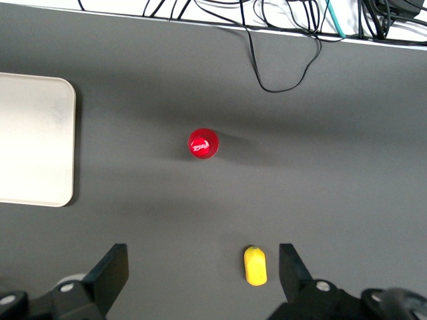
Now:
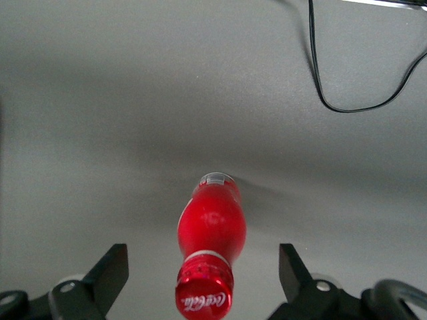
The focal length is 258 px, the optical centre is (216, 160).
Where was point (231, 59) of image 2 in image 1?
[210, 65]
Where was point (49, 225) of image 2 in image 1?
[109, 164]
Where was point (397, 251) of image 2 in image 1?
[309, 170]
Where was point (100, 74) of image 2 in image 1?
[138, 76]
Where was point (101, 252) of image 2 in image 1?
[140, 179]
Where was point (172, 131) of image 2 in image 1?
[179, 106]
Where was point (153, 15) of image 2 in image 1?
[167, 43]
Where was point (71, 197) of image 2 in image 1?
[122, 146]
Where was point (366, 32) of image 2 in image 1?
[282, 49]
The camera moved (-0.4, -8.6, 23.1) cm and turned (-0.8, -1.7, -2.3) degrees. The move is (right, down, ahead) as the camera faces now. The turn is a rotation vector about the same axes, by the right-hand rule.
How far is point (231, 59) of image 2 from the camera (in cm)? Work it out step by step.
Same point in image 1: (210, 65)
Lens distortion: small
Corrected for the turn = (210, 65) rotated by (0.8, 1.7, 2.3) degrees = (222, 61)
Parallax in x = 222 - 231 = -9 px, too small to triangulate
Estimated depth ≈ 27.9 cm
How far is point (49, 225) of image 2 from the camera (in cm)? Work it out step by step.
Same point in image 1: (109, 164)
Lens distortion: small
Corrected for the turn = (109, 164) rotated by (0.8, 1.7, 2.3) degrees = (118, 156)
Parallax in x = 118 - 49 = 69 px
Pixels from centre = 118 - 216 = -98 px
Depth = (focal length × move right - pixels from centre × move ahead) / parallax = (258 × (-0.4) - (-98) × 23.1) / 69 = (-103.2 - (-2263.8)) / 69 = 2160.6 / 69 = 31.3 cm
